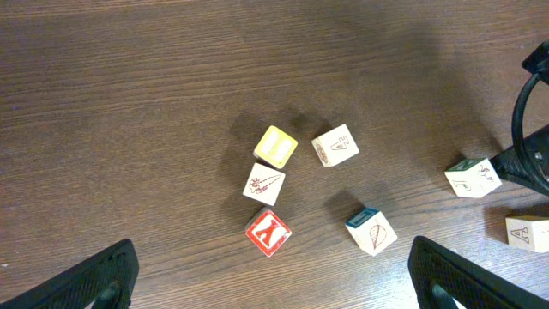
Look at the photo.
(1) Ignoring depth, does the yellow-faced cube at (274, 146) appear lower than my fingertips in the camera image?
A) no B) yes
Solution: A
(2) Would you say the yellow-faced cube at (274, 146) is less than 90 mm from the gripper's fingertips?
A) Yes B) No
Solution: B
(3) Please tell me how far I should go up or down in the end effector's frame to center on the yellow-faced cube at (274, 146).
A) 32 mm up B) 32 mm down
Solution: B
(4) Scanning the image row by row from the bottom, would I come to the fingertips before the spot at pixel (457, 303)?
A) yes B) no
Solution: B
